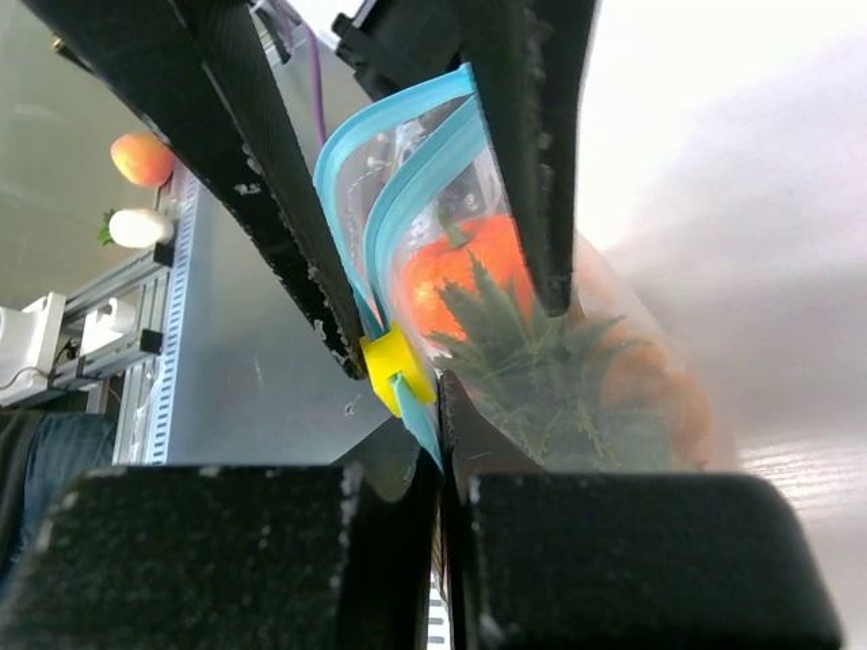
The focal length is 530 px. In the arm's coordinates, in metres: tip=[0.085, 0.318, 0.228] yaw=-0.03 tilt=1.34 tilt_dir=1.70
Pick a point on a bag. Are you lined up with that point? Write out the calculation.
Bag: pixel (621, 379)
Going straight down, the gripper lands at: (603, 459)
Offset right in the image ≈ 0.012 m
Offset up in the image ≈ 0.043 m
Image right, in the arm's axes = (cos(yaw), sin(yaw)) = (cos(-0.03), sin(-0.03)) = (1.000, -0.030)
Image up, in the arm's axes = (-sin(yaw), cos(yaw)) = (0.030, 1.000)
Move = offset right · image right + offset up · image up = 0.012 · (1.000, -0.030) + 0.043 · (0.030, 1.000) = (0.013, 0.043) m
Goal = tip + move = (0.085, 0.318) + (0.013, 0.043) = (0.098, 0.361) m
Length of the move = √(0.013² + 0.043²) = 0.045 m
Lined up (within 0.02 m)? 0.045 ≥ 0.02, so no
